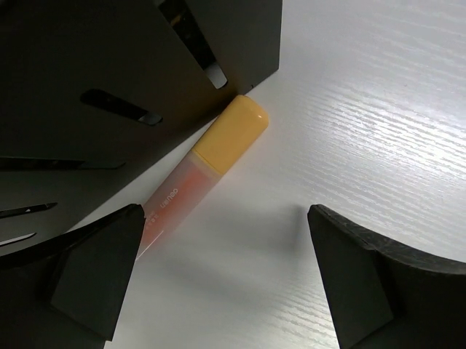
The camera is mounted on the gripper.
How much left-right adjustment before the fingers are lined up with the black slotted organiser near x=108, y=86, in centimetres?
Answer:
left: 2.9 centimetres
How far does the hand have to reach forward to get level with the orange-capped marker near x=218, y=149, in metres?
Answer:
0.025 metres
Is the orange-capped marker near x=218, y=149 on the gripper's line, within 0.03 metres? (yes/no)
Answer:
yes
